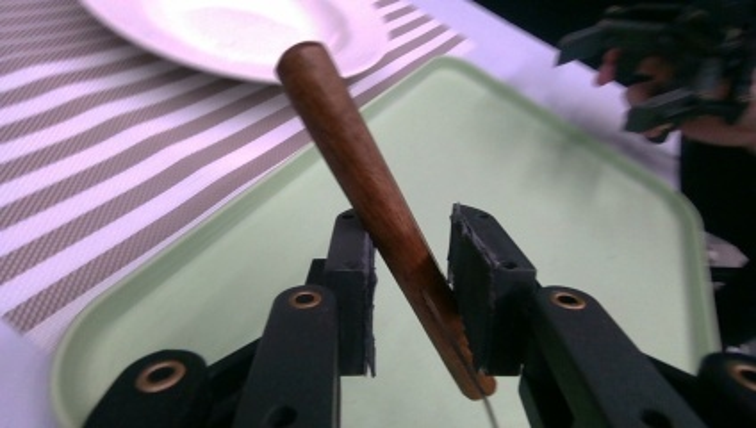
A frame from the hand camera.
Relative to the camera, where is the wooden handle? Axes are x forward, y left, z up; units are millimetres. [80, 15, 29]
